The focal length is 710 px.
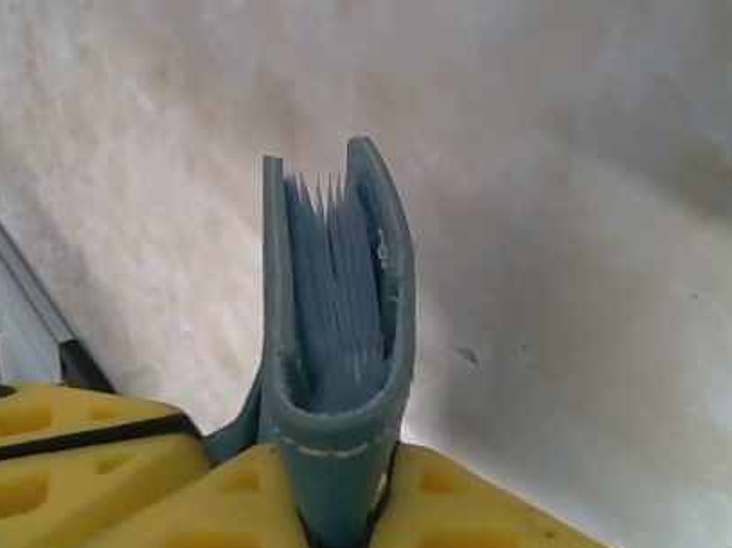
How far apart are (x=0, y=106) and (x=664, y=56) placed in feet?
1.44

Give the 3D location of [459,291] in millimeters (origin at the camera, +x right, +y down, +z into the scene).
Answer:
(22, 4, 169)

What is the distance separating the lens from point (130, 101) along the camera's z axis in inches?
11.26

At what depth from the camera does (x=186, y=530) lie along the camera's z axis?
7.2 cm

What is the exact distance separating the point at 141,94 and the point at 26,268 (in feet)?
0.90

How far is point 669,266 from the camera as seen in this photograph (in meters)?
0.13

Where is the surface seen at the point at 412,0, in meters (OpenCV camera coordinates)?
(0.011, -0.062, 0.156)

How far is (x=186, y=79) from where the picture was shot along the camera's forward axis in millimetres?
245

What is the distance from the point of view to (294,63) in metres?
0.20

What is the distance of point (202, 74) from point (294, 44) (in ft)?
0.18

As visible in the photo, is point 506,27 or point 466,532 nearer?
point 466,532

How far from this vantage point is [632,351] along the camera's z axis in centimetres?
13.8

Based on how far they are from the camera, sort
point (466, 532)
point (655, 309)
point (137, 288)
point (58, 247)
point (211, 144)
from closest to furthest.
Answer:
point (466, 532) < point (655, 309) < point (211, 144) < point (137, 288) < point (58, 247)

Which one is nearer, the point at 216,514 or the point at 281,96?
the point at 216,514

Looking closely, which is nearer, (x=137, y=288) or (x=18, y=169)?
(x=137, y=288)

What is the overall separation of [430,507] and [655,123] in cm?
8.0

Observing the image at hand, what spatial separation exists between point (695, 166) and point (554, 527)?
7.3 centimetres

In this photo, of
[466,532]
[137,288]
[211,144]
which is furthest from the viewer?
[137,288]

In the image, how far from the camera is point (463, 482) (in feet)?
0.27

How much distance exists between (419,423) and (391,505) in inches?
4.62

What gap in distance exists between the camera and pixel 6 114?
17.15 inches

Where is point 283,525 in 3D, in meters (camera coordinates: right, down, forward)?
(-0.008, 0.025, 0.073)

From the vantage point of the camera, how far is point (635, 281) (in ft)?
0.44
